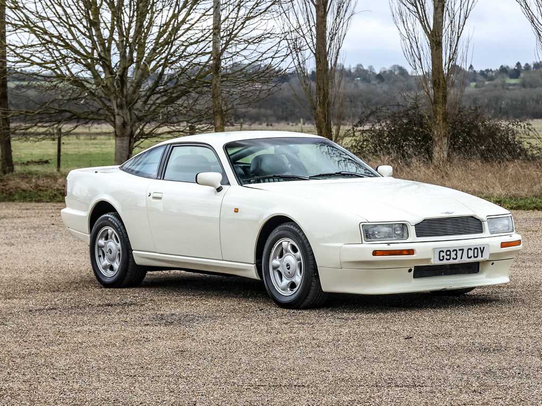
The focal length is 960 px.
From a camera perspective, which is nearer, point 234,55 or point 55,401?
point 55,401

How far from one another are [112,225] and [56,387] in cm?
415

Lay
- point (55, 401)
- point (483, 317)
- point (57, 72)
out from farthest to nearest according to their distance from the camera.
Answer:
point (57, 72)
point (483, 317)
point (55, 401)

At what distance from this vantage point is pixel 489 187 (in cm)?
1935

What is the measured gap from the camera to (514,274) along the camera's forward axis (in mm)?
9656

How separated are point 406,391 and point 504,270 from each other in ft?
9.86

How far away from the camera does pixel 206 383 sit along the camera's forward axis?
5.36 meters

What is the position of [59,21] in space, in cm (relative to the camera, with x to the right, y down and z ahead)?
(-439, -378, 2010)

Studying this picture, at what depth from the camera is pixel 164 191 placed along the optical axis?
29.0 ft

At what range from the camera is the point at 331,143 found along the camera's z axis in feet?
30.3

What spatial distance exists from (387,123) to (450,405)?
961 inches

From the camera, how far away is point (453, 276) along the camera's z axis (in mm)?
7487

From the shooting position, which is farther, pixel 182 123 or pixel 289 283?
pixel 182 123

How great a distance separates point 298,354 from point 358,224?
4.76ft

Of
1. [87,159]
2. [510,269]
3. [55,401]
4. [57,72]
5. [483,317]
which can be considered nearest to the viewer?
[55,401]

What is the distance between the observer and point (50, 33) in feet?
65.7

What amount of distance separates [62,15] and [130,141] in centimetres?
356

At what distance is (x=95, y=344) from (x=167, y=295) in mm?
2286

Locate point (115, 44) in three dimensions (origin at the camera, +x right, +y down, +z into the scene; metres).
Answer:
(-3.38, -3.46, 21.00)

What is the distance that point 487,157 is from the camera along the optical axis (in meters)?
27.9

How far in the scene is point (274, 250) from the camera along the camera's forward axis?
7.72m

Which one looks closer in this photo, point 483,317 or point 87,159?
point 483,317

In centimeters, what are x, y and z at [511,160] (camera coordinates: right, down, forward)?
(697, -124, 2779)
